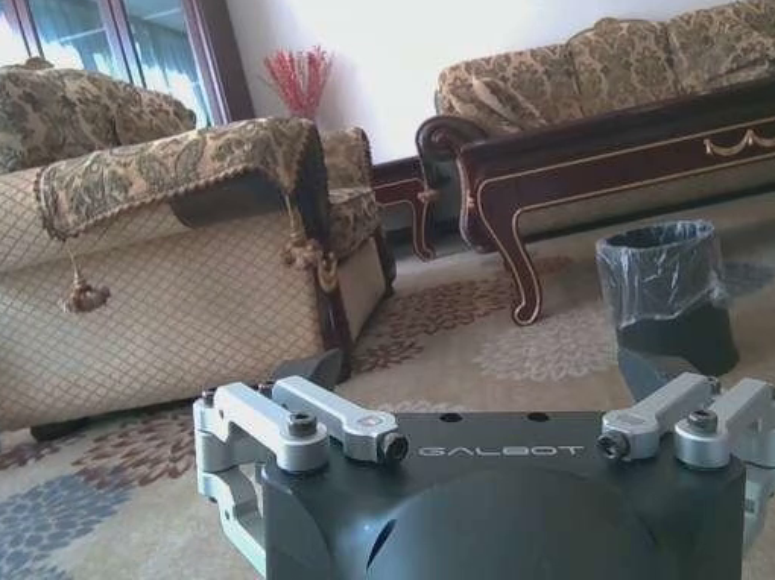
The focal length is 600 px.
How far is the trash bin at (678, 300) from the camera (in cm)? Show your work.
Actual span ≈ 20.1 cm
Opposite edges: (610, 312), (726, 293)
Span in the image = √((726 − 610)² + (312 − 293)²) = 118 px
Depth = focal length × actual span ÷ span in the image = 600 × 20.1 ÷ 118 = 102.2 cm
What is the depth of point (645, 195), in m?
2.605
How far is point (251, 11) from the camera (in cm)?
358.2
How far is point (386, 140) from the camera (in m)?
3.644
